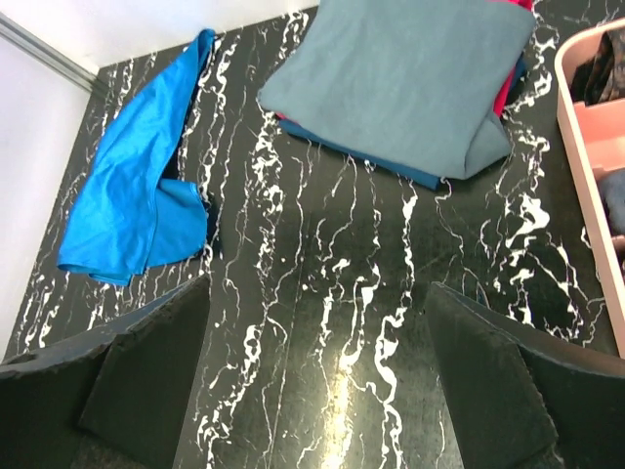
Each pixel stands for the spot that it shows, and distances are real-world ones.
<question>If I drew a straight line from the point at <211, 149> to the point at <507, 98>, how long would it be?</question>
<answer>About 42.3 cm.</answer>
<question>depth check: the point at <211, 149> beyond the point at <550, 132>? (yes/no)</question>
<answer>Yes.</answer>
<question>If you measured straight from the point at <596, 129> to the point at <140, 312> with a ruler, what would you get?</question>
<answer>About 40.6 cm.</answer>
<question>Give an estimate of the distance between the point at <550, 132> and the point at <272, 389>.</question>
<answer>About 41.4 cm.</answer>
